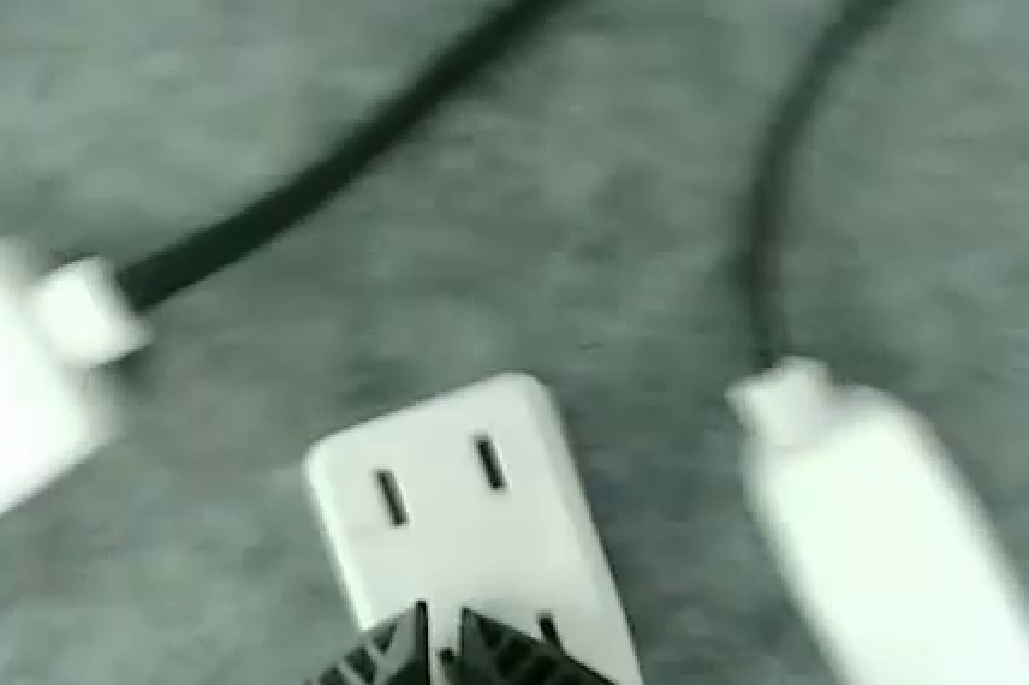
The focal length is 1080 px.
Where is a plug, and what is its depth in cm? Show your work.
Location: (900, 578)
Endpoints: (817, 633), (994, 537)
Span in pixels = sqrt((994 - 817)^2 + (633 - 537)^2) = 201 px
Real span ≈ 2.2 cm
Depth = focal length * real span / span in pixels = 1080 * 2.2 / 201 = 11.8 cm
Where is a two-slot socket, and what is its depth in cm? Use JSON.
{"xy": [489, 457], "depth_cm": 12.6}
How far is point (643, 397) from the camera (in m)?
0.146
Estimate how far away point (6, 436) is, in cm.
12.2
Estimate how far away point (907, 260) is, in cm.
14.6
